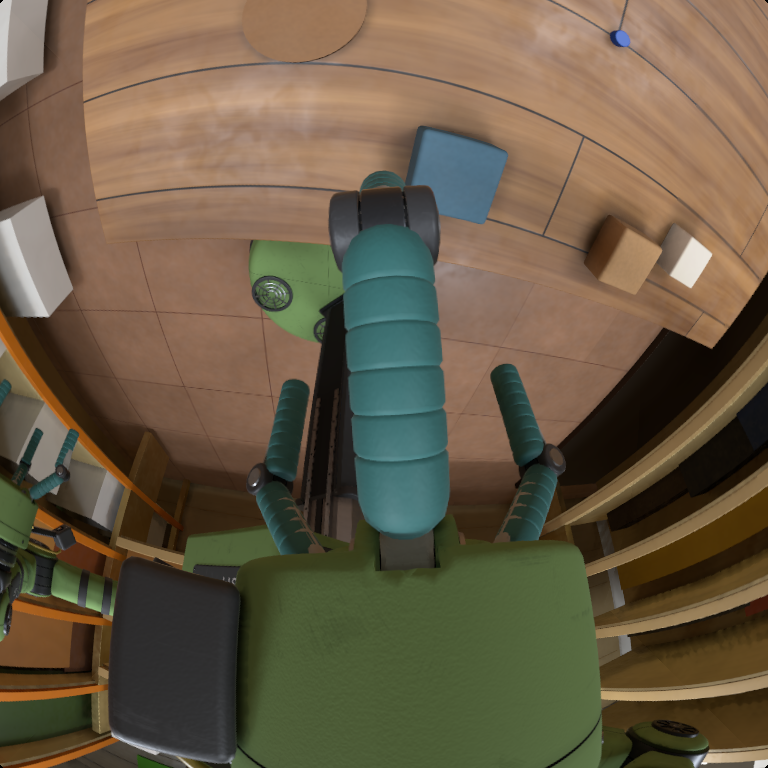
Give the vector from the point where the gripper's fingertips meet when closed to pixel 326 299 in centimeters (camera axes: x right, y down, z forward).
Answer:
(-18.5, -24.3, 85.7)

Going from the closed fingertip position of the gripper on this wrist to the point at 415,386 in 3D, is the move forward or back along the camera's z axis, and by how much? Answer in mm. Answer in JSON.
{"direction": "back", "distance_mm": 90}

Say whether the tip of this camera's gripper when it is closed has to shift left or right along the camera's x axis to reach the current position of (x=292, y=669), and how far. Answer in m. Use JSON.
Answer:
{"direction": "left", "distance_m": 0.017}

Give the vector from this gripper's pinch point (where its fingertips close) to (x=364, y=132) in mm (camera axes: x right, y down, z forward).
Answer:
(-21, -193, 89)

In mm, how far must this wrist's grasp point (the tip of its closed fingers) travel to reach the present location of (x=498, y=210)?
233

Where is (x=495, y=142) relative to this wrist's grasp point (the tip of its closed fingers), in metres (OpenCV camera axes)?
(0.094, -0.193, 0.092)

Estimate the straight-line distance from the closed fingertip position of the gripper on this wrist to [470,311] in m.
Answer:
1.279

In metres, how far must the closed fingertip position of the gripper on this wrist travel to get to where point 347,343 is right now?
0.088

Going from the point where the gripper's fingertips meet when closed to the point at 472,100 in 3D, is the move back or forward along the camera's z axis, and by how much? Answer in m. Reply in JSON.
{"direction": "forward", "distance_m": 0.063}

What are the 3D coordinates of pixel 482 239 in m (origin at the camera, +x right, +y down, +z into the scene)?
(0.101, -0.148, 0.301)

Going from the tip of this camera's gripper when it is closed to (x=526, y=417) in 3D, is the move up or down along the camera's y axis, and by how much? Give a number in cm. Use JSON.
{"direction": "down", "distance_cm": 3.5}

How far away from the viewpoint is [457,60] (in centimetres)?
16.6

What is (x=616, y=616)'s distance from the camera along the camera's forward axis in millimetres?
1477

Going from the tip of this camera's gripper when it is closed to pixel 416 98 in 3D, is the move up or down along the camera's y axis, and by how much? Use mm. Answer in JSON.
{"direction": "up", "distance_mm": 214}

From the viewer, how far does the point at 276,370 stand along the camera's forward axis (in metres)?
1.578

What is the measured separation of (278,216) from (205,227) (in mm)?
82

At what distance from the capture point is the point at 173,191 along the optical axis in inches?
9.41

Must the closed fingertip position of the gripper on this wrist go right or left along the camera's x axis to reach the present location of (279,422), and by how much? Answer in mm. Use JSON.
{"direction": "left", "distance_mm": 49}

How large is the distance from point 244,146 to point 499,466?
2661 millimetres

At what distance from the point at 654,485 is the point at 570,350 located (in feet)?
4.939
